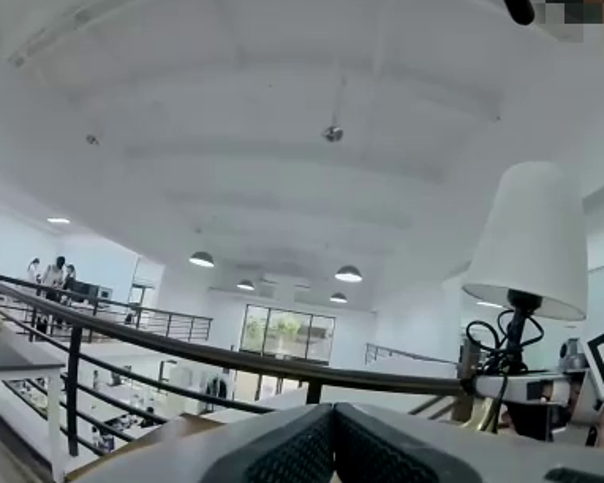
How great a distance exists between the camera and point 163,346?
93.8 centimetres

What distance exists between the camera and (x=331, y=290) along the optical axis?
623.6 cm

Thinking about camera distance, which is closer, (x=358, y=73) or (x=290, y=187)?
(x=358, y=73)

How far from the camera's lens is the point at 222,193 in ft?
15.199

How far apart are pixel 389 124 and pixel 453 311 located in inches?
106.49

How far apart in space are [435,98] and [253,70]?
1.842 meters

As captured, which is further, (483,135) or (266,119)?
(266,119)

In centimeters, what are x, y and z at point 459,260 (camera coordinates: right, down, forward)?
(187.4, 17.0, 250.1)

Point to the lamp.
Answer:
(535, 243)

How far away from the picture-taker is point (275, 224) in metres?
5.308

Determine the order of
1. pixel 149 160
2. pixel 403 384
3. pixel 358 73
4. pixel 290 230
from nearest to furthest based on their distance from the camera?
pixel 403 384 → pixel 358 73 → pixel 149 160 → pixel 290 230

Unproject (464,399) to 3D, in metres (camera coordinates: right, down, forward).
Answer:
(1.639, 1.560, 1.740)

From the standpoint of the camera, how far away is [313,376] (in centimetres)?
83.9

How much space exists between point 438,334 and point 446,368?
110.8 centimetres

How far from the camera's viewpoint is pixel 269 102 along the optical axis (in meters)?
2.663

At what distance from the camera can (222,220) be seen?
5562 millimetres

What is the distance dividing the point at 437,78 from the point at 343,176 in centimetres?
190.8

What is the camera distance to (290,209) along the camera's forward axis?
15.489ft
